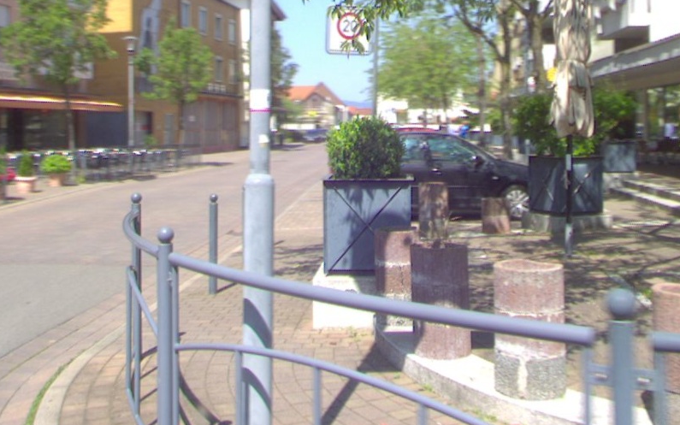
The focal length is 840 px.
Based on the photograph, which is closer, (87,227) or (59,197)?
(87,227)

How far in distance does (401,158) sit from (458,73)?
36.9 metres

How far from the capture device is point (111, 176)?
25130 millimetres

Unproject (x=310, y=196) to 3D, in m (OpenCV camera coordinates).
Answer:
(-0.70, -0.37, 19.59)

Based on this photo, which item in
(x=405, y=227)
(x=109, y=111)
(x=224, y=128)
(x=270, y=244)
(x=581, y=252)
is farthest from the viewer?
(x=224, y=128)

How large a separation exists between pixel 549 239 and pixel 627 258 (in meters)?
1.44

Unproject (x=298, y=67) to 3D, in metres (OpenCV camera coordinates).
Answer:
(-3.13, -10.20, 60.76)

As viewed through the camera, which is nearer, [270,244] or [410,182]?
[410,182]

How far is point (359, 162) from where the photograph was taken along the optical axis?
639cm

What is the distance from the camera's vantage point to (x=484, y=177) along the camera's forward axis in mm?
13890

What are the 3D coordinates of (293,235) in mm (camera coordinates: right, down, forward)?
(-698, 318, 12588)

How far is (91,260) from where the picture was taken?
1028 centimetres

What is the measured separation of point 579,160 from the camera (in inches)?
399

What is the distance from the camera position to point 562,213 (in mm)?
10256

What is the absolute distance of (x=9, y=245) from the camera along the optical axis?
1177 cm

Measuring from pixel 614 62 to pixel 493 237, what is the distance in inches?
607

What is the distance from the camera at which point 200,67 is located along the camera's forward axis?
3765cm

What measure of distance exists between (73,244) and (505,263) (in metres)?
6.39

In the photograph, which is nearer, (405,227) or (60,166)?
(405,227)

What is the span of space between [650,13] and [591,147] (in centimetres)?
1501

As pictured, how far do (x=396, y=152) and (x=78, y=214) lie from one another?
11.1m

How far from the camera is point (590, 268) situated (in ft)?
26.3

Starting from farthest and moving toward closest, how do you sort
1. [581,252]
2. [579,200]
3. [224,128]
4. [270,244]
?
[224,128] → [270,244] → [579,200] → [581,252]
